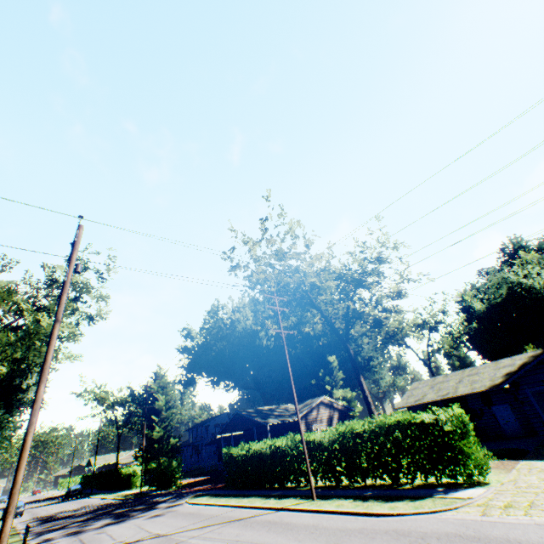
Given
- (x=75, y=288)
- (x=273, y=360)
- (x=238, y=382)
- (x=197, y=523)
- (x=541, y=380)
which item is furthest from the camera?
(x=238, y=382)

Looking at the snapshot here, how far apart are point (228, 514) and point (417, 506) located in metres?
10.1

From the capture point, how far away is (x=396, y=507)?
33.8 feet

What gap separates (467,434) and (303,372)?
4888 centimetres

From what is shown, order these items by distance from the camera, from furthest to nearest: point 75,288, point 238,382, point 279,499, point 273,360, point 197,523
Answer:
point 238,382 > point 273,360 > point 75,288 > point 279,499 > point 197,523

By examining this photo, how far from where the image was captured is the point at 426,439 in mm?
12680

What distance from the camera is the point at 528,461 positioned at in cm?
1355

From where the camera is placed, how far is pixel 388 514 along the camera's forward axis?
9953 millimetres

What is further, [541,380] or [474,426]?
[474,426]

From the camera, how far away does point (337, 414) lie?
1500 inches

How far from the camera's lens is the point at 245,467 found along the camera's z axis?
21547mm

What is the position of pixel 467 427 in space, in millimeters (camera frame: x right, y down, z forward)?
(9190, 7316, 12758)

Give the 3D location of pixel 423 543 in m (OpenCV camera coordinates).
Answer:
(4.13, 7.39, 7.40)

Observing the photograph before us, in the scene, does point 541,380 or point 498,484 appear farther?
point 541,380

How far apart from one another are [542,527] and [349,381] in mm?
62270

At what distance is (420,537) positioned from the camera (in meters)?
7.78

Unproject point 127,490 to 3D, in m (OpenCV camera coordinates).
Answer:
(-21.73, 32.69, 40.78)

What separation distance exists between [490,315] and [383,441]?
48847 mm

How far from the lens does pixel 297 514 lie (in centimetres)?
1234

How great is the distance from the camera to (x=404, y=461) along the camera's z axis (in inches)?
573

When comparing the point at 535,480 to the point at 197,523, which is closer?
the point at 535,480

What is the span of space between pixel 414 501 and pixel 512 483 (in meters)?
4.03

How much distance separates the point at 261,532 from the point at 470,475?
8816 mm
